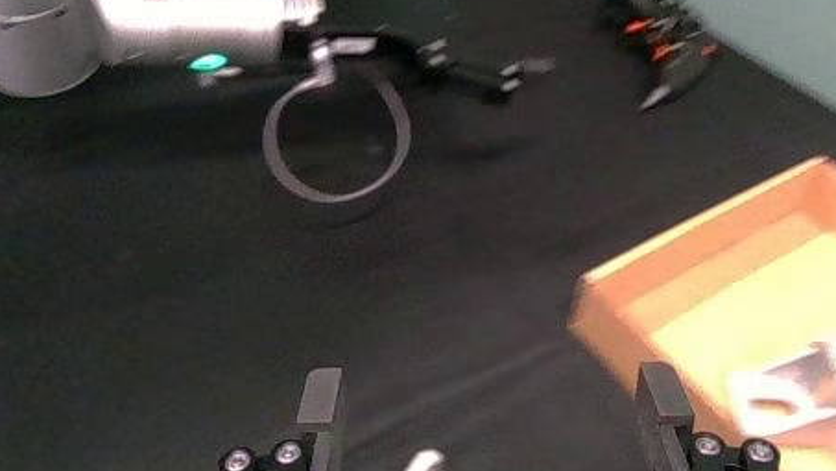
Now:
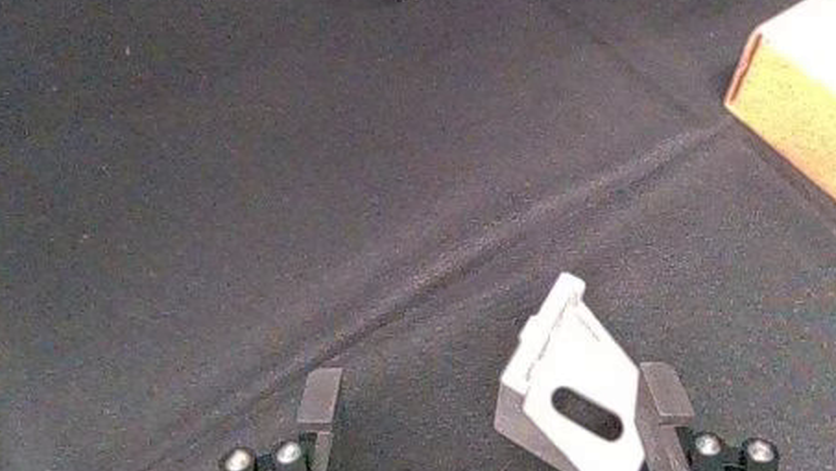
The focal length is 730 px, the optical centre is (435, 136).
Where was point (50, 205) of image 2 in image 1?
[55, 377]
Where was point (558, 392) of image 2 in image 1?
out of view
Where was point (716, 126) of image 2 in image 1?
[560, 342]
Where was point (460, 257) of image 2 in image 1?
[364, 434]
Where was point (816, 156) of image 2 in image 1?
[630, 367]
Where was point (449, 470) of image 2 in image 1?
out of view
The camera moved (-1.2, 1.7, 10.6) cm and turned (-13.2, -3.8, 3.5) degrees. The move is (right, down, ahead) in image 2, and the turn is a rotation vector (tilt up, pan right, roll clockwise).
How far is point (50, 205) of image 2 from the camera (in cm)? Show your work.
Same point in image 1: (55, 377)
Lens distortion: small
Without the rotation = (55, 377) rotated by (13.2, 3.8, -3.5) degrees = (140, 216)
Shift in x = 140 − 50 = 90 px
Pixels from centre = 140 − 435 = -295 px
Depth = (focal length × move right − pixels from centre × move ahead) ÷ shift = (730 × (-1.2) − (-295) × 10.6) ÷ 90 = (-876 − (-3127)) ÷ 90 = 2251 ÷ 90 = 25.0 cm
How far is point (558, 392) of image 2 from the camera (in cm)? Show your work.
Same point in image 1: out of view, so can't triangulate
Depth ≈ 20.8 cm
